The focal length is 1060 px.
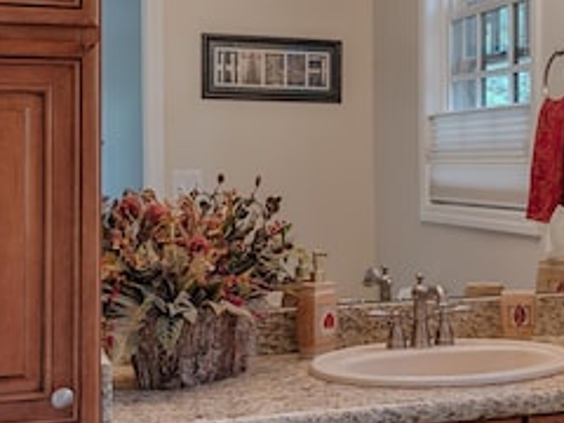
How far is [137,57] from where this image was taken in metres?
2.28

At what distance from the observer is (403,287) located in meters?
2.45

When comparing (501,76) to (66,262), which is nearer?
(66,262)

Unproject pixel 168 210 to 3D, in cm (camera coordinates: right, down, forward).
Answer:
(-21, 0, 205)

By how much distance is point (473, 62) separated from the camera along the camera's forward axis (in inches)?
99.1

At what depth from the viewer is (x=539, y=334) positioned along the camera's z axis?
2494 mm

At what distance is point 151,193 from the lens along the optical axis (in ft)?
7.18

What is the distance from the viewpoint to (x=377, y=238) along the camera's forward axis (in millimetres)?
2443

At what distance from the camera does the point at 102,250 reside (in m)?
1.94

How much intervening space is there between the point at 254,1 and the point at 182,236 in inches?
25.3

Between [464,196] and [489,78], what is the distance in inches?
11.7

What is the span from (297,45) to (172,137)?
35cm

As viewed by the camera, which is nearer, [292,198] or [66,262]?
[66,262]

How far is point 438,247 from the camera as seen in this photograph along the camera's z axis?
2.48 meters

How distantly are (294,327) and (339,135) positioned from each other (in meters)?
0.45

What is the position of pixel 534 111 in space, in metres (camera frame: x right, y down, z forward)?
(0.61, -0.24, 2.52)

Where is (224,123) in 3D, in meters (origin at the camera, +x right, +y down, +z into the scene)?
(-0.12, -0.19, 2.36)

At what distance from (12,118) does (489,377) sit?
3.08 feet

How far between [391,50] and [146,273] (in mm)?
842

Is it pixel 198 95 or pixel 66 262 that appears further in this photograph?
pixel 198 95

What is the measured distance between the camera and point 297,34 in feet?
7.88
